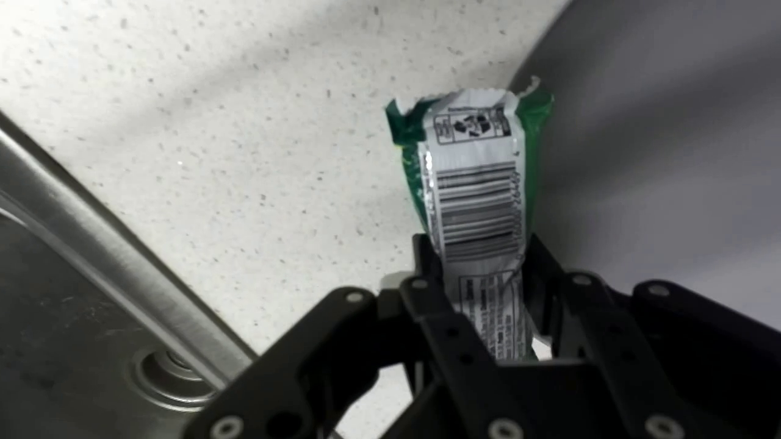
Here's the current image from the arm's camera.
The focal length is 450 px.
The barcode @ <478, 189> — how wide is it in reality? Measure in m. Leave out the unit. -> 0.026
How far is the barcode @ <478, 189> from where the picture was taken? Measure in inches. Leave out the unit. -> 5.6
